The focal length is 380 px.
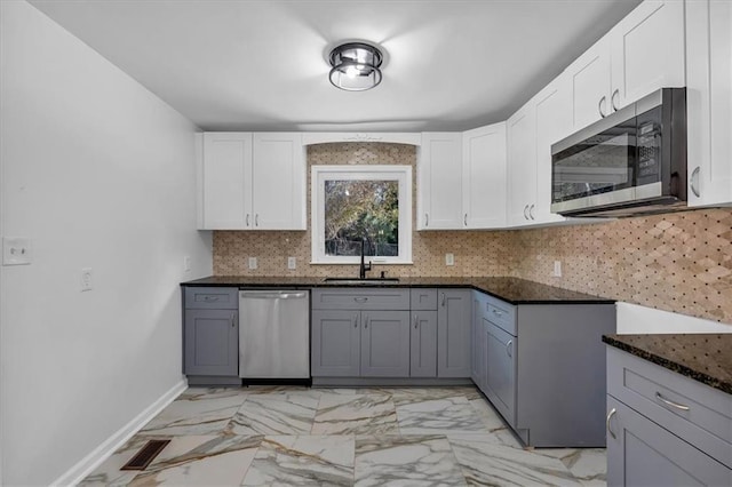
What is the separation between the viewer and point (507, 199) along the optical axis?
10.2 ft

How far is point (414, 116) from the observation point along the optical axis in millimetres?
3188

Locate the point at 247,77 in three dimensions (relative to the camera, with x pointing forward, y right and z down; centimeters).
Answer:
(247, -76, -107)

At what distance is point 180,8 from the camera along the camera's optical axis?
178cm

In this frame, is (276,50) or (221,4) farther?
(276,50)

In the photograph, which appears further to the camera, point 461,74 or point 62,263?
point 461,74

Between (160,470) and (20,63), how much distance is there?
2.10 metres

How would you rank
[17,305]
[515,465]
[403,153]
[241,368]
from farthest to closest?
[403,153] → [241,368] → [515,465] → [17,305]

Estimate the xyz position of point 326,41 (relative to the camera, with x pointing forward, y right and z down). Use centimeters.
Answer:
(205, -21, -108)

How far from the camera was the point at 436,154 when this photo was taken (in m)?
3.46

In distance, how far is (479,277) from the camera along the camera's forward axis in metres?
3.70

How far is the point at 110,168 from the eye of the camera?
2271mm

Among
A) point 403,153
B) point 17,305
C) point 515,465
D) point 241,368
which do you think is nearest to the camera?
point 17,305

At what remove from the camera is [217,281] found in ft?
10.8

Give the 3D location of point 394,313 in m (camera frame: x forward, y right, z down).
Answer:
(3.22, 0.24, 0.59)

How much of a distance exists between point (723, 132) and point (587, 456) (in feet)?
6.17

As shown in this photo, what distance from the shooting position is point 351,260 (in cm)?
382

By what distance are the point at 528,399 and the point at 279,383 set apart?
1996mm

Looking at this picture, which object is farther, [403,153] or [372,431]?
[403,153]

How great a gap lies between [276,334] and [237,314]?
37cm

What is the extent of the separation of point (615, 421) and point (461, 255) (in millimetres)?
2432

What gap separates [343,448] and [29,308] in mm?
1762

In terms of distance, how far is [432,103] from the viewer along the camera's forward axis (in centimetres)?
292
